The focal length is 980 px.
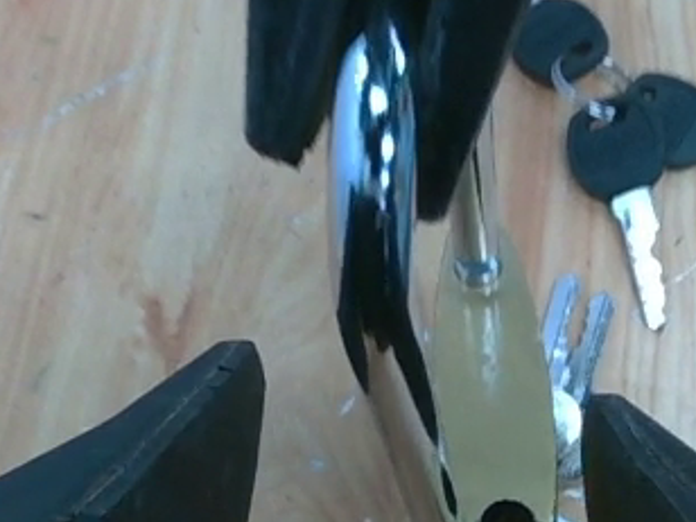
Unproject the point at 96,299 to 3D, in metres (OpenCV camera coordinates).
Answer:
(-0.057, 0.009, 0.225)

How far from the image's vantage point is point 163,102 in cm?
24.7

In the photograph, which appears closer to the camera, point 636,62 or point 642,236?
point 642,236

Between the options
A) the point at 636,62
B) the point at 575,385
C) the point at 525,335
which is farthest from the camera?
the point at 636,62

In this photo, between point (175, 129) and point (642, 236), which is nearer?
point (642, 236)

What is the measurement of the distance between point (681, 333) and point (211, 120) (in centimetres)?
12.2

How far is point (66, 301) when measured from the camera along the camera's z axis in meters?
0.23

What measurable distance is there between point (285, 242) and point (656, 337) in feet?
0.28

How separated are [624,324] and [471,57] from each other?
149mm

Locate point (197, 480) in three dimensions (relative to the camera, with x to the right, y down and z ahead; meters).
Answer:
(-0.018, 0.027, 0.119)

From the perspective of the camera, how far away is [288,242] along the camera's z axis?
0.740 ft

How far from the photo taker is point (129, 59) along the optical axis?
0.25m

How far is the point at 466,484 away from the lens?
0.12 metres

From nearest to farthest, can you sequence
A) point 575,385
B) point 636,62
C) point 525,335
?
point 525,335
point 575,385
point 636,62

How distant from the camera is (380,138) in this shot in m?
0.07

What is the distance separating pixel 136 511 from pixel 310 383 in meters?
0.12

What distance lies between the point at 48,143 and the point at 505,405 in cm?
16.3

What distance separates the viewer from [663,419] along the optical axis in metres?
0.20

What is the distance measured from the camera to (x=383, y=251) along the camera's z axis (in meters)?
0.07

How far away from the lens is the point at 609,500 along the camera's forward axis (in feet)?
0.40

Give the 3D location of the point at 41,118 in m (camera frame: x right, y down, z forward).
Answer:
(-0.076, -0.035, 0.249)

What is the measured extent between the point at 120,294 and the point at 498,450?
12.6cm

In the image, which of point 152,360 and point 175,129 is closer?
point 152,360
